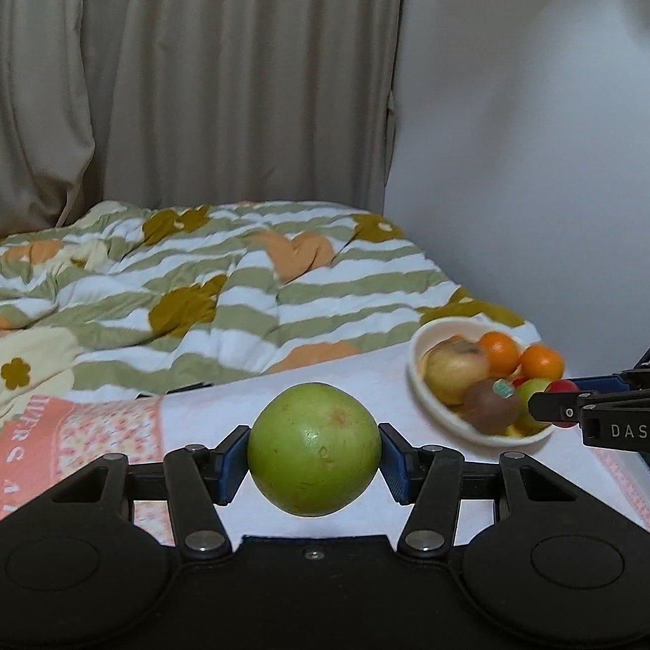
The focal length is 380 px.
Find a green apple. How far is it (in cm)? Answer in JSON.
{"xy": [314, 449], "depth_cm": 11.8}
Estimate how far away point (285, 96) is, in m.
1.113
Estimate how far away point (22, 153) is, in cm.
78.5
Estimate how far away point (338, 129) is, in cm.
128.0
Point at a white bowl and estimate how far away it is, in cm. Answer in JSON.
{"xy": [420, 380], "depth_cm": 36.5}
